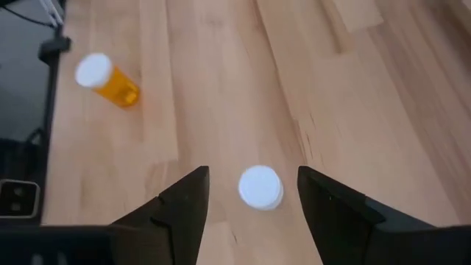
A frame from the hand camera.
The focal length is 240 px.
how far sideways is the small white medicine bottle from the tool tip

Something like 1 cm to the right.

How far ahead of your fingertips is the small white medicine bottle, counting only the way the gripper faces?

The small white medicine bottle is 6 cm ahead.

